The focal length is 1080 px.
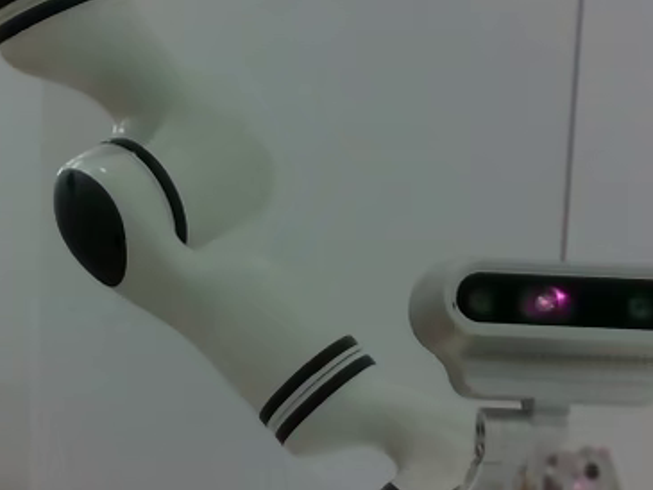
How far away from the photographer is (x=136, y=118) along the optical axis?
459 mm

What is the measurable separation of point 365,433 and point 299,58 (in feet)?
1.331

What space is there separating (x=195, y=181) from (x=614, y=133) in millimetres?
421

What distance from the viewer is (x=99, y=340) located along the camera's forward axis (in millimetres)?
770

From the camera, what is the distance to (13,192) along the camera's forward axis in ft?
4.297

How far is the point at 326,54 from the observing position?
30.74 inches

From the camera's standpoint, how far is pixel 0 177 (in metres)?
1.310

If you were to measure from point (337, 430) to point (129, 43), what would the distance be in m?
0.180

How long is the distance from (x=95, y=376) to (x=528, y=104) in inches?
14.37

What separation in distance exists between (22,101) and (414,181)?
0.677 metres

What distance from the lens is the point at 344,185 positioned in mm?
785

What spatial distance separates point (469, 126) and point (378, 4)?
0.355 ft

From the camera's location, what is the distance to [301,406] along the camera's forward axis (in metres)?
0.433

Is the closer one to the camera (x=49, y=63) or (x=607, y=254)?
(x=49, y=63)

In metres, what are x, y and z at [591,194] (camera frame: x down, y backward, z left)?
(-0.036, -0.787, -0.187)

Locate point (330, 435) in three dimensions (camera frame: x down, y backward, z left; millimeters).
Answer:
(77, -436, -1)

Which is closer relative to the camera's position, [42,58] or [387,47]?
[42,58]

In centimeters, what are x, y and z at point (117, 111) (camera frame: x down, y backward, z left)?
(-5.7, -46.2, 9.0)

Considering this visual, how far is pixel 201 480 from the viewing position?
0.775 metres

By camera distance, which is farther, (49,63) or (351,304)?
(351,304)

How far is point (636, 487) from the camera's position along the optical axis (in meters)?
0.800
